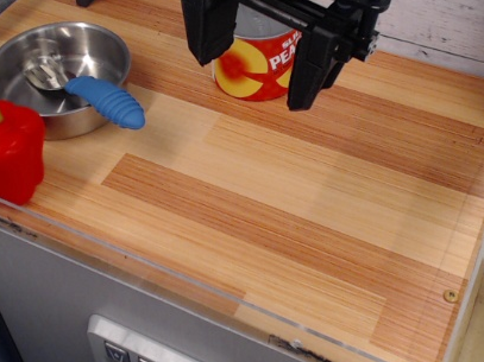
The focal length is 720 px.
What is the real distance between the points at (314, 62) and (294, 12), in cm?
2.3
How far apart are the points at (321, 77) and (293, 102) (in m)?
0.02
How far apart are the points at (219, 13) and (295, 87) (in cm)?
5.3
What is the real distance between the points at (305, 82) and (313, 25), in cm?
2.7
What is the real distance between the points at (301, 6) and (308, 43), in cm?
1.9
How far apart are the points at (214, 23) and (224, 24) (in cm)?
1.0
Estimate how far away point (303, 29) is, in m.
0.30
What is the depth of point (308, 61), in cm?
30.2
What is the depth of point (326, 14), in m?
0.29
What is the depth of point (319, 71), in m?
0.30
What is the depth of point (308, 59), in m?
0.30
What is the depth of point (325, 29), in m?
0.29
